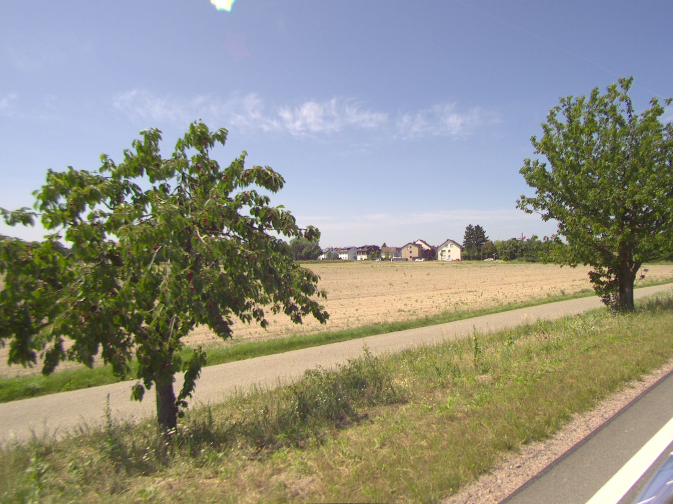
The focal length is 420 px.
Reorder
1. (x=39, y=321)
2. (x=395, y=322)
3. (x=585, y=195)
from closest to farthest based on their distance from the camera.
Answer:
(x=39, y=321) < (x=585, y=195) < (x=395, y=322)

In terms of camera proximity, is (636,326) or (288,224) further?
(636,326)

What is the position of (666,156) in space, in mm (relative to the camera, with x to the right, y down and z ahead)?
(9662, -2708, 11910)

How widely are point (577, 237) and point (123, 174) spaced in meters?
15.0

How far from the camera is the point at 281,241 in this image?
16.8 ft

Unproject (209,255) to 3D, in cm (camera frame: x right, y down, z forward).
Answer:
(-131, 3, 436)

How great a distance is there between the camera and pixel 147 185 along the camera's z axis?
5.35 meters

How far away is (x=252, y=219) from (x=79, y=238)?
177 centimetres

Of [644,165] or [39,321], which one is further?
[644,165]

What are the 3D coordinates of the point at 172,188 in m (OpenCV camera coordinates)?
(-1.88, -0.70, 4.85)

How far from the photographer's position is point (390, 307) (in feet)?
70.1

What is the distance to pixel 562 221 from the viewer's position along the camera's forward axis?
48.5 feet

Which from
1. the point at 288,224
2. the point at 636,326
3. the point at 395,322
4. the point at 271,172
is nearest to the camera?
the point at 271,172

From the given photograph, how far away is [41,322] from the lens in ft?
15.3

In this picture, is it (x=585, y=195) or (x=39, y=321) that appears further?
(x=585, y=195)

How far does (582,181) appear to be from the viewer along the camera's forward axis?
46.7ft

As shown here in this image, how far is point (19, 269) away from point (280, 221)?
8.68 ft

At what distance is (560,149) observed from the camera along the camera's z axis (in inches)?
523

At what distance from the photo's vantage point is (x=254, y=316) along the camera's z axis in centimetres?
1869

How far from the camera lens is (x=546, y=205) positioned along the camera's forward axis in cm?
1558

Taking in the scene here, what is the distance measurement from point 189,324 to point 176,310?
502 inches

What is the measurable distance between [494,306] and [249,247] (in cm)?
1747

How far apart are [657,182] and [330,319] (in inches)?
496
